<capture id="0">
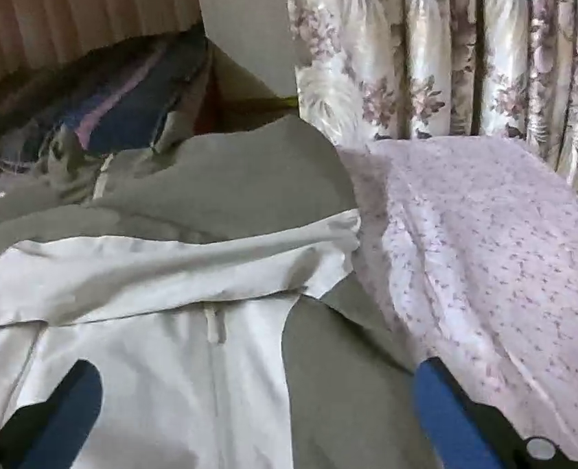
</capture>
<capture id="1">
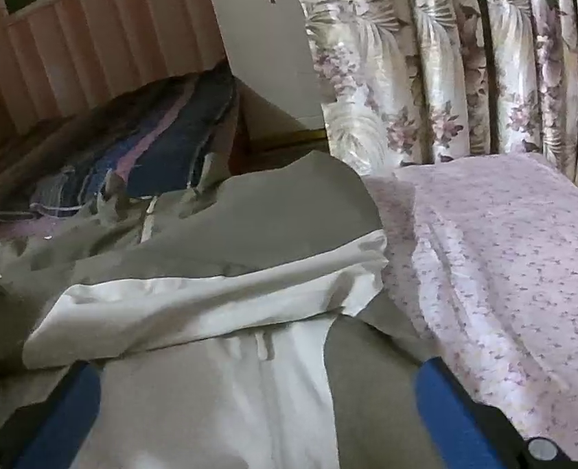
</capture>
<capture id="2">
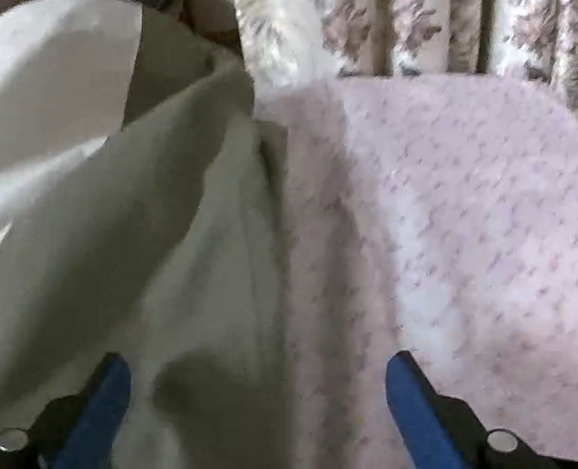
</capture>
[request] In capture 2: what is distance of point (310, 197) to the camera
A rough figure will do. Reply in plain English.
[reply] The z-distance from the camera to point (310, 197) is 239 millimetres.
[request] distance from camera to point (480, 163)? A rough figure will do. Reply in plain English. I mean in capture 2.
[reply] The camera is separated from point (480, 163) by 248 millimetres.
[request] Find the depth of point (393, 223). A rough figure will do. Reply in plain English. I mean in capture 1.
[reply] Judging by eye, point (393, 223) is 428 millimetres from the camera.
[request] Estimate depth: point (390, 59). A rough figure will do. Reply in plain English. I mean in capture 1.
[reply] Judging by eye, point (390, 59) is 467 millimetres from the camera.
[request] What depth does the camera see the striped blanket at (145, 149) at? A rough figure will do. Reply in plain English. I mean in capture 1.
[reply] In camera coordinates, the striped blanket at (145, 149) has a depth of 1557 millimetres.
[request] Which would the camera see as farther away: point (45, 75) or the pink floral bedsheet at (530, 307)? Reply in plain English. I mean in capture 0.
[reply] When point (45, 75) and the pink floral bedsheet at (530, 307) are compared by camera distance, the farther is point (45, 75).
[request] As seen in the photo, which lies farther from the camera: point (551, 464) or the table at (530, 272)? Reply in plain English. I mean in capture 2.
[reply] For point (551, 464) versus the table at (530, 272), the deeper object is the table at (530, 272).
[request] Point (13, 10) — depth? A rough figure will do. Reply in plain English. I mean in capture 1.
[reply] Point (13, 10) is at a depth of 2635 millimetres.
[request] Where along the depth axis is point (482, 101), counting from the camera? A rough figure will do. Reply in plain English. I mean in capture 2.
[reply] Along the camera's viewing axis, point (482, 101) is 302 millimetres out.
